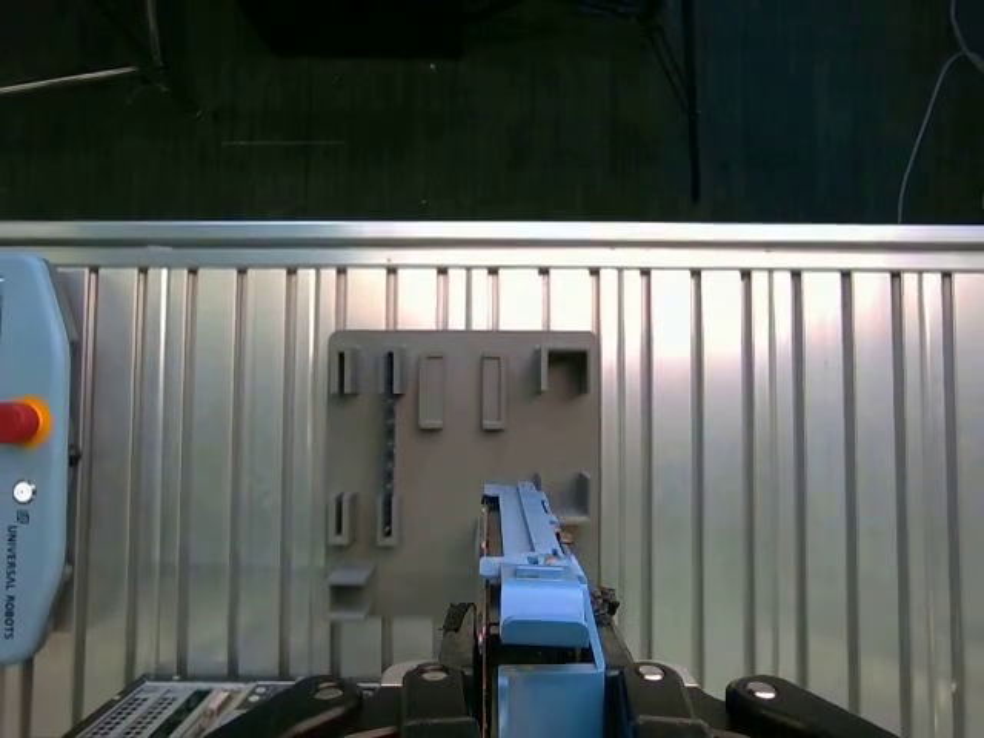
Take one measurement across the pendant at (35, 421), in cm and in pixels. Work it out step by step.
True span ≈ 28.5 cm
Edges: (35, 255), (35, 654)
Span in the image = 654 − 255 = 399 px
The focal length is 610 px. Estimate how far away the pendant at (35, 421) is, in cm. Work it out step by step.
Depth = focal length × true span / span in the image = 610 × 28.5 / 399 = 43.6 cm
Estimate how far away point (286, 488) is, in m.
0.47
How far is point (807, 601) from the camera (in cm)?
46.6
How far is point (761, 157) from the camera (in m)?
1.30
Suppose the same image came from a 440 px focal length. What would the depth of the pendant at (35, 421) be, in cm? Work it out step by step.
Depth = focal length × true span / span in the image = 440 × 28.5 / 399 = 31.4 cm
